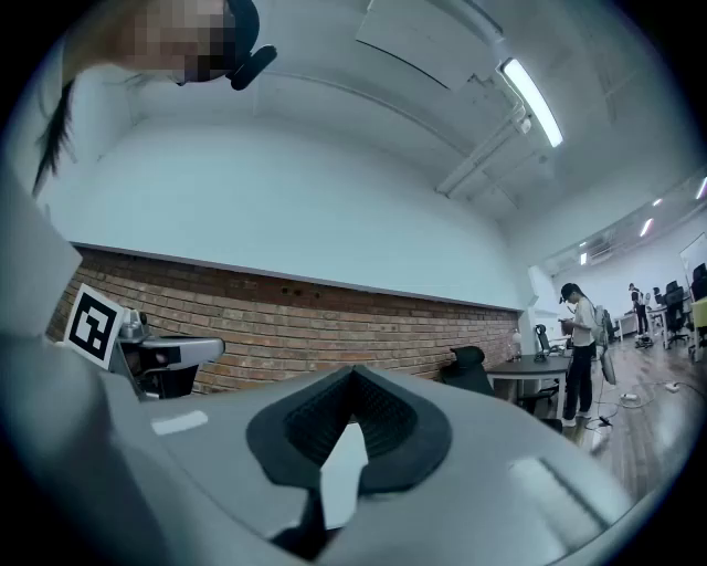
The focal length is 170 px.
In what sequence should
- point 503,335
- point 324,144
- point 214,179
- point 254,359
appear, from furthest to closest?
point 503,335
point 324,144
point 214,179
point 254,359

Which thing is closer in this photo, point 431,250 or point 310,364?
point 310,364

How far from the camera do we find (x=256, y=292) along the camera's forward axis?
2.848 ft

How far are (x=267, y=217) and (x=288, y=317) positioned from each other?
607mm

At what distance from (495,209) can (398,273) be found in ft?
9.336

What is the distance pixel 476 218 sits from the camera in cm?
210.8

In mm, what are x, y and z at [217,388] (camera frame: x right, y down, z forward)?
(-703, 548, 626)

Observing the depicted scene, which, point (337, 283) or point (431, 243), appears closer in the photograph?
point (337, 283)

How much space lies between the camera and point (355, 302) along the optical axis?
1.078 m

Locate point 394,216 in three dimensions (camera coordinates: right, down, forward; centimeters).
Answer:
(34.0, -54.8, 131.4)

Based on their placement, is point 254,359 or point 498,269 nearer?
point 254,359

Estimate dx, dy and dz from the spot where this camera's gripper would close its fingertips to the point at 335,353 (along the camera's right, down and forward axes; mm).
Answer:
(-102, 362, 819)

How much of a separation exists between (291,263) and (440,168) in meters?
2.309

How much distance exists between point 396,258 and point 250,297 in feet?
3.179

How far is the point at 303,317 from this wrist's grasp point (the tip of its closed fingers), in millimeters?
879

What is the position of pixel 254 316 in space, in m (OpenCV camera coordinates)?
(-0.541, 0.189, 0.823)

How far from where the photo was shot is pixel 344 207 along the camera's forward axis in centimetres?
113.6

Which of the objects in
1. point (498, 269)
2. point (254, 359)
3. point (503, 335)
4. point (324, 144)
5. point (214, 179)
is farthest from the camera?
point (498, 269)

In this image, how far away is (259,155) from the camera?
102.2 cm

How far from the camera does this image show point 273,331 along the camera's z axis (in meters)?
0.840

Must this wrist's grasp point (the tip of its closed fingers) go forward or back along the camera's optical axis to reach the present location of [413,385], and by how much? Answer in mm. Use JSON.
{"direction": "back", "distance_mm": 26}

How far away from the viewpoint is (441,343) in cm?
125.7

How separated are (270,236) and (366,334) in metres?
0.828

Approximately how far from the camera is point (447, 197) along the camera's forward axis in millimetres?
1892

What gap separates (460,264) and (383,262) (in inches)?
36.29

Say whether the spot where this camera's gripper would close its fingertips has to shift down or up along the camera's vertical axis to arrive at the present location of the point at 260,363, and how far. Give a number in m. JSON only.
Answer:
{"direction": "down", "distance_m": 0.373}

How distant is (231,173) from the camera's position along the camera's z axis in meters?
0.891
